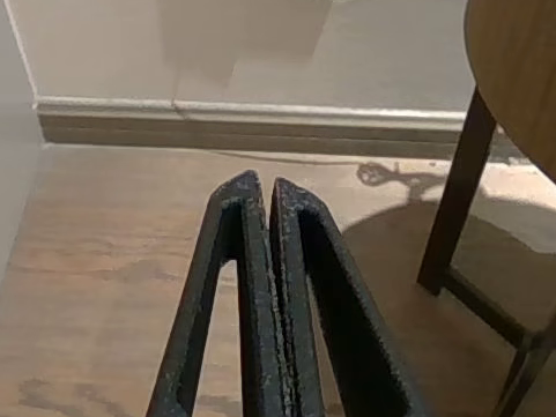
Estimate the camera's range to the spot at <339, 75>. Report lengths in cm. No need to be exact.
About 107 centimetres.
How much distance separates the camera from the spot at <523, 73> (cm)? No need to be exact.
About 47 centimetres.
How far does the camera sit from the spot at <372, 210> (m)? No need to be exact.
About 1.14 metres.
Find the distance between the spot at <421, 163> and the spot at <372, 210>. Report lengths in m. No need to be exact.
About 0.13 metres.
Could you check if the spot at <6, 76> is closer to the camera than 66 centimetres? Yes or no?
No.
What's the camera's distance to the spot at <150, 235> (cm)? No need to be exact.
About 109 centimetres.
